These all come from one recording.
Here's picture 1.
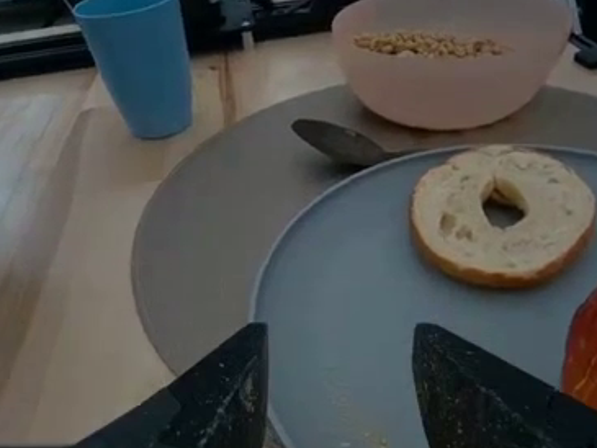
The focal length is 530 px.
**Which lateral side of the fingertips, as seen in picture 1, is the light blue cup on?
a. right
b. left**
b.

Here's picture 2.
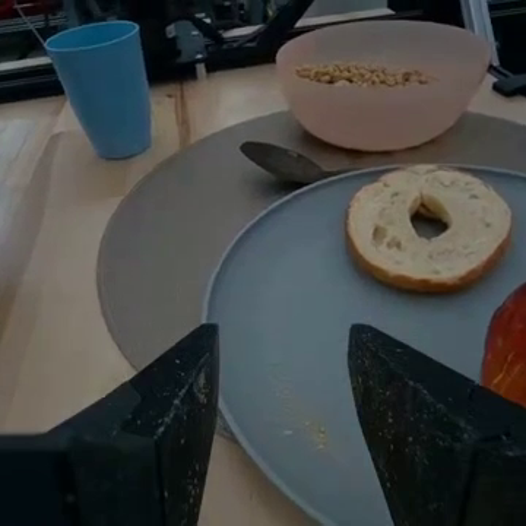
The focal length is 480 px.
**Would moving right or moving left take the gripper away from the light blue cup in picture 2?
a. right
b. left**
a.

